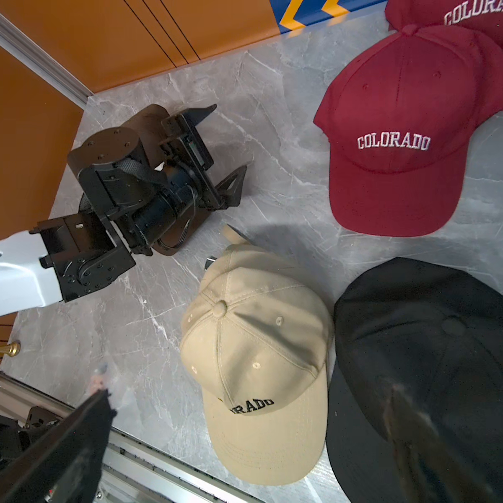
how far the black cap at column 456, row 348 from gripper fingers
A rough figure will do. approx. 8 inches
